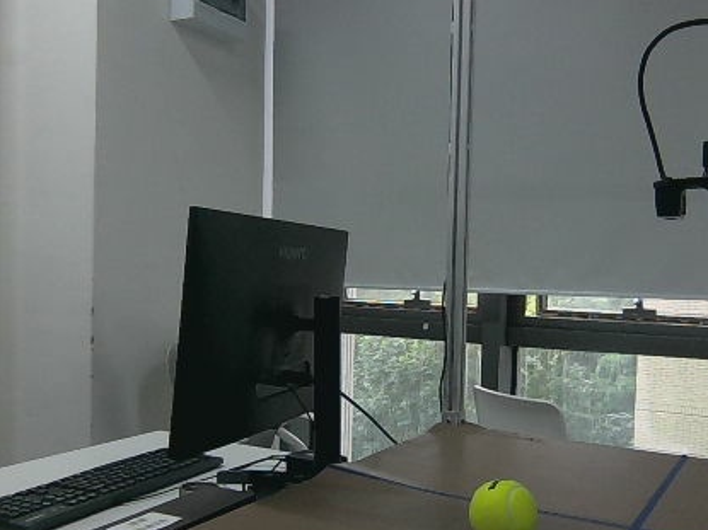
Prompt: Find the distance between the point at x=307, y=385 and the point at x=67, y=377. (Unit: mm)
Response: around 1323 millimetres

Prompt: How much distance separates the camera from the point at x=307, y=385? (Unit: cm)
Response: around 126.6 centimetres

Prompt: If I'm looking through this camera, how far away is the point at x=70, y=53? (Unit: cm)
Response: around 233.5 centimetres

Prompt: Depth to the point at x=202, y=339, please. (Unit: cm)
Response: around 100.1 centimetres

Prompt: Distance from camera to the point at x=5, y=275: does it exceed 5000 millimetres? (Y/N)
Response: N

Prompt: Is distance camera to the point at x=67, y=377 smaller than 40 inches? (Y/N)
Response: N

